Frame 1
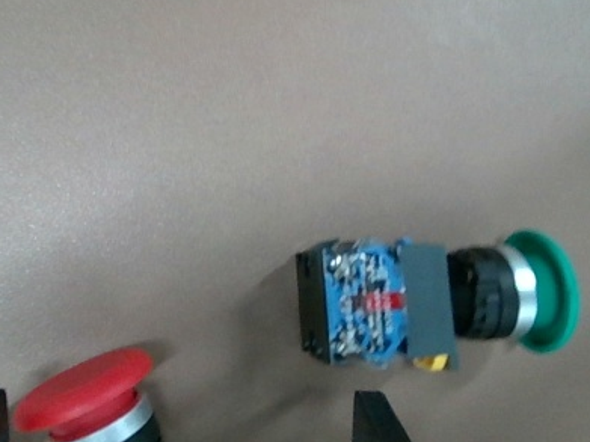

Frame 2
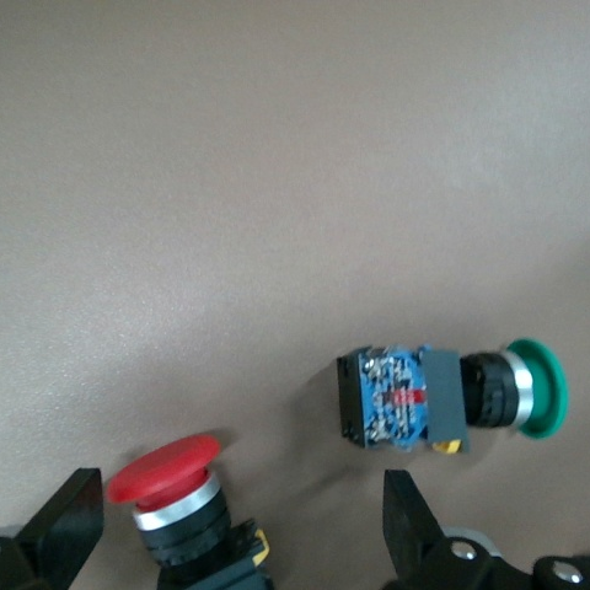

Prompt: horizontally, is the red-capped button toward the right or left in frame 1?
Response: left

